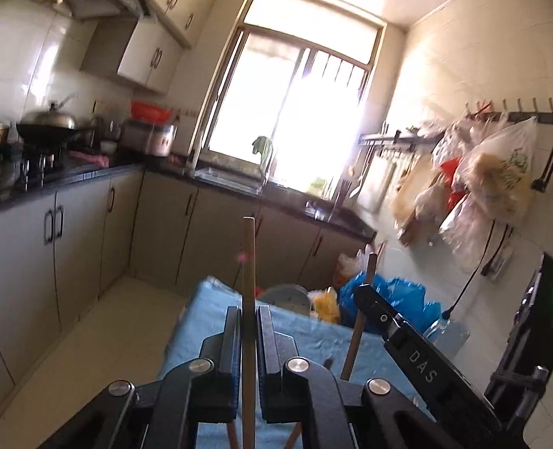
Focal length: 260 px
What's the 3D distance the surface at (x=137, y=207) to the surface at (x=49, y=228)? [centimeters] About 79.6 centimeters, straight-line.
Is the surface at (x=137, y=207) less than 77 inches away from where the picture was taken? yep
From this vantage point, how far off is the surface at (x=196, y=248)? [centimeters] The camera is 153.1 centimeters from the surface at (x=196, y=248).
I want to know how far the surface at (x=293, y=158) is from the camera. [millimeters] Approximately 2034 millimeters.
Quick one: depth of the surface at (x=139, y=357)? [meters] Approximately 0.997 meters.
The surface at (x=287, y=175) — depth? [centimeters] The depth is 206.4 centimeters.
